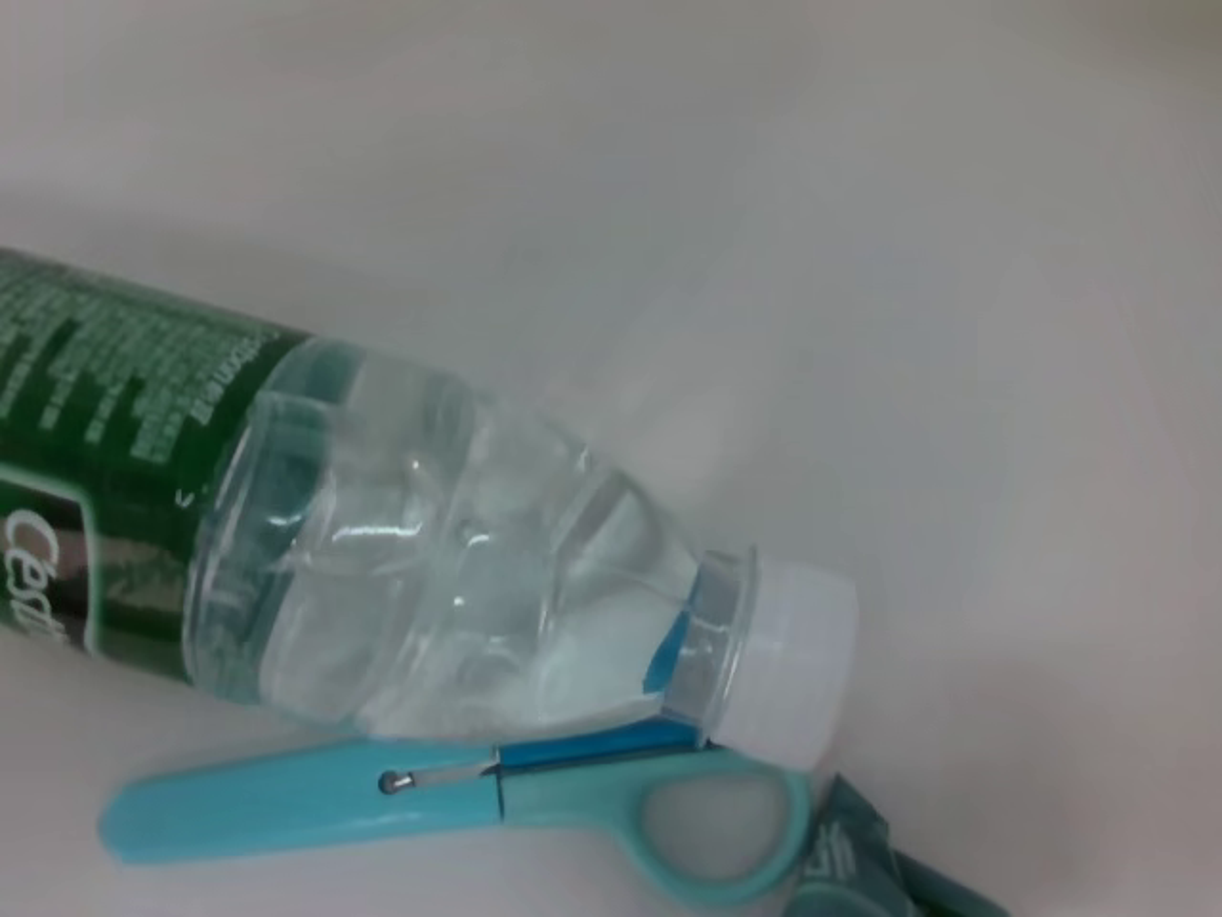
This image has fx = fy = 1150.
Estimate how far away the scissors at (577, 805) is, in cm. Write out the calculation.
Real span ≈ 11.3 cm
Opposite edges: (164, 774), (808, 823)
Apparent span = √((808 − 164)² + (823 − 774)²) = 646 px
Depth = focal length × real span / apparent span = 1150 × 11.3 / 646 = 20.1 cm
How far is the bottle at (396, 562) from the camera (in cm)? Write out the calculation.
Real span ≈ 5.6 cm
Opposite edges: (352, 726), (448, 374)
Apparent span = √((448 − 352)² + (726 − 374)²) = 365 px
Depth = focal length × real span / apparent span = 1150 × 5.6 / 365 = 17.6 cm
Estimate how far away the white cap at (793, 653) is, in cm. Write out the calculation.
Real span ≈ 3.1 cm
Opposite edges: (764, 760), (817, 570)
Apparent span = √((817 − 764)² + (760 − 570)²) = 197 px
Depth = focal length × real span / apparent span = 1150 × 3.1 / 197 = 18.1 cm
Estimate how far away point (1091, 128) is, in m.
0.253
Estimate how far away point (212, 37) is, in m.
0.252
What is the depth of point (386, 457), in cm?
17.1
